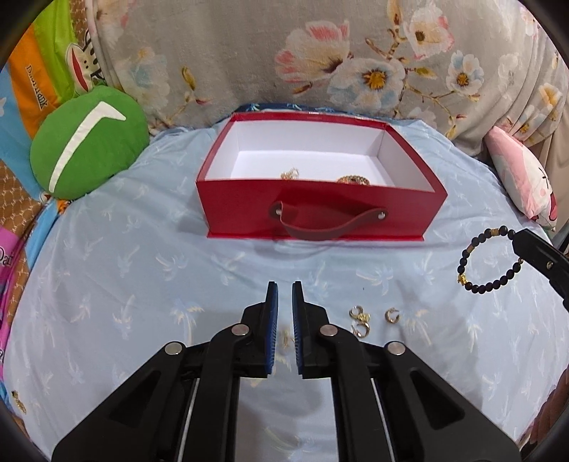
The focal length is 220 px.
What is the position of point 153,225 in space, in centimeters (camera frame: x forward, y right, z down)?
(30.1, -20.7, -0.9)

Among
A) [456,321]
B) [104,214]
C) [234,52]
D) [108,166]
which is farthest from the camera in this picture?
[108,166]

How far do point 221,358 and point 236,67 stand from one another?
56.3 centimetres

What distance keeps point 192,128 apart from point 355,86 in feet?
1.526

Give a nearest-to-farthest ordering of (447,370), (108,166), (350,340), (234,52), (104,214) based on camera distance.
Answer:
(350,340), (447,370), (104,214), (234,52), (108,166)

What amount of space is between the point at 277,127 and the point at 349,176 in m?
0.175

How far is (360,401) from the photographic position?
0.042m

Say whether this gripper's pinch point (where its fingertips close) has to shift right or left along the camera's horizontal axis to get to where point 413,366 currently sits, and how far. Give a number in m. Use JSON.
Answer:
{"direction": "right", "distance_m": 0.041}

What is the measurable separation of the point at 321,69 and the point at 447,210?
43.4 cm

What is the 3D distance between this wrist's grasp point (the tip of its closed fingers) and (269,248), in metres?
0.150

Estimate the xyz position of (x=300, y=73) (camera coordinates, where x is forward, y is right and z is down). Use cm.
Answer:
(43.6, 3.9, -38.4)

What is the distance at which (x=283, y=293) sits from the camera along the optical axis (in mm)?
236

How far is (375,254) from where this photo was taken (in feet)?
0.903

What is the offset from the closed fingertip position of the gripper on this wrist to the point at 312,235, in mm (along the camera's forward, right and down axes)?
(108, 31, -30)

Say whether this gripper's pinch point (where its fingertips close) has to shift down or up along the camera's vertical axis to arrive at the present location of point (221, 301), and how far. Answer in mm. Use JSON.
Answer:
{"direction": "down", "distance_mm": 44}

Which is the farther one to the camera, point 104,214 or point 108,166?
point 108,166

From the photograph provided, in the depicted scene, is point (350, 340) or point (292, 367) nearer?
point (350, 340)

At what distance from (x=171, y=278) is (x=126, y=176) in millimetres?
331

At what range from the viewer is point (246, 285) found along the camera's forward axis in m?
0.243

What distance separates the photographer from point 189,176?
0.387m

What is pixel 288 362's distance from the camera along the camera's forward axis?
18.5cm

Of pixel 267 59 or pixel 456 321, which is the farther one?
pixel 267 59

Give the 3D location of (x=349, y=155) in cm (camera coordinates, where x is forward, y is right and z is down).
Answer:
(45.2, 14.4, -16.8)

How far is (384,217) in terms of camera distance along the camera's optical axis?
10.36 inches

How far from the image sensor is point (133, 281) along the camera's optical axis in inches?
9.21

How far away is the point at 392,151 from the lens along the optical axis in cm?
38.7

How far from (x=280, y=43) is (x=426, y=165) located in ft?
1.321
